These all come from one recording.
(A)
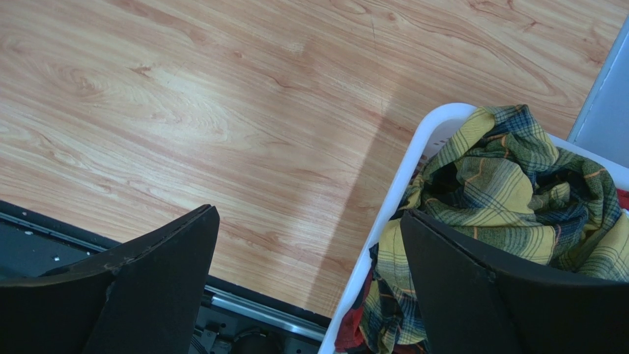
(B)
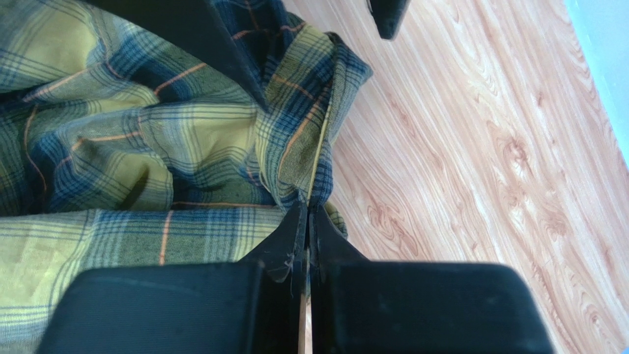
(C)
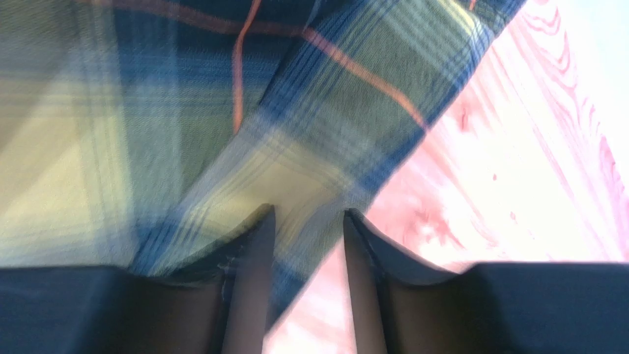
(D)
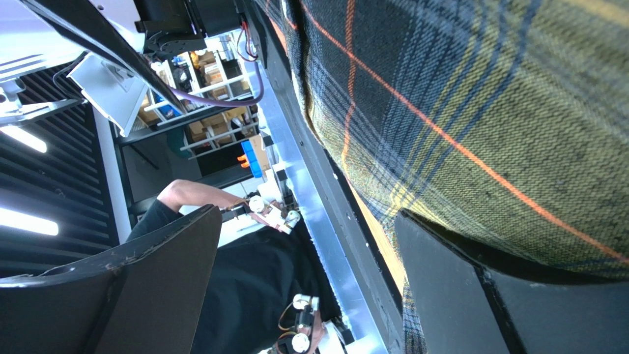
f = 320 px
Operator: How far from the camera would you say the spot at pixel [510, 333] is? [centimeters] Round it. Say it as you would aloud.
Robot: seven centimetres
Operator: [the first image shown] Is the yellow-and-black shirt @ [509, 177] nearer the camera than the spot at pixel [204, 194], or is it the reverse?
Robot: the yellow-and-black shirt @ [509, 177]
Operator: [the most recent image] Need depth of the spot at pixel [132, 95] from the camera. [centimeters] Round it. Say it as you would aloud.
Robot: ninety-four centimetres
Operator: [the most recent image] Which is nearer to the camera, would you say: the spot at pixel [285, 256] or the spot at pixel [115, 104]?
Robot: the spot at pixel [115, 104]
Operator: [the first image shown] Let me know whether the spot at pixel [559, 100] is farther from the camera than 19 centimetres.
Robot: yes
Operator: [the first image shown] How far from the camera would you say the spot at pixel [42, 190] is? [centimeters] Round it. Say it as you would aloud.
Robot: thirty-seven centimetres
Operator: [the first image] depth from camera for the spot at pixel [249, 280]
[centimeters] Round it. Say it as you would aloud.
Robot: forty centimetres
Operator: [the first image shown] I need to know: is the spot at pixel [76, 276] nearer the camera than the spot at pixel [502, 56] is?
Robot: yes
